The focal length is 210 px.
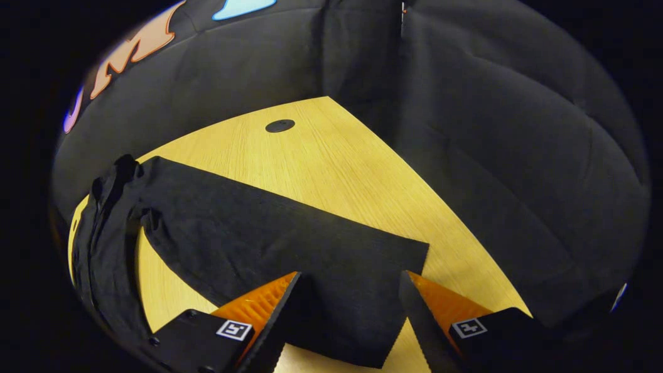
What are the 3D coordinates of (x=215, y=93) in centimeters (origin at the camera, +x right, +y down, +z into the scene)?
(-30.0, -28.4, 42.3)

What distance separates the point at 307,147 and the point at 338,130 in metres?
0.070

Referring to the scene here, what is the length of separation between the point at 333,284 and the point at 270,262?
0.059 meters

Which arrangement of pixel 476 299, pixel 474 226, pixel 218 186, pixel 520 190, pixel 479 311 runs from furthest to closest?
pixel 474 226
pixel 520 190
pixel 218 186
pixel 476 299
pixel 479 311

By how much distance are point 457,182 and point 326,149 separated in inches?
18.32

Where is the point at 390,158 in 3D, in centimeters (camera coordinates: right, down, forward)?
(7.7, -4.4, 26.4)

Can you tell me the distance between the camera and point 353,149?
28.3 centimetres

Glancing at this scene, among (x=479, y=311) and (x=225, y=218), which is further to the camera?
(x=225, y=218)

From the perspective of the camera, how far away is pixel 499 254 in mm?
452

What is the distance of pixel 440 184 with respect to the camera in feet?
1.989

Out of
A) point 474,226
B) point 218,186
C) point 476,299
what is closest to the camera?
point 476,299

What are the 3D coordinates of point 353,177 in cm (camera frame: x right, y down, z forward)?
(2.5, -1.2, 23.7)

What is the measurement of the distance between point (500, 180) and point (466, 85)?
0.966ft

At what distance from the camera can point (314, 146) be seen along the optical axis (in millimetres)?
293

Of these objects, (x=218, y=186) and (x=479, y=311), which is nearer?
(x=479, y=311)

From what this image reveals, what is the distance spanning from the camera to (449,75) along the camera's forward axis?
1.350 feet

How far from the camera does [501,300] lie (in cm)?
10.9

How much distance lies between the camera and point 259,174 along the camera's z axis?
25.3cm

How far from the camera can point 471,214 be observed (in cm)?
52.7

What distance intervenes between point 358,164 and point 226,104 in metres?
0.424

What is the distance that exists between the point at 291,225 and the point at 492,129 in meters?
0.516

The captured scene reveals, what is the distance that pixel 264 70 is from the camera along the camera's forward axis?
0.430 metres

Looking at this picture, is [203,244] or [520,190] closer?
[203,244]
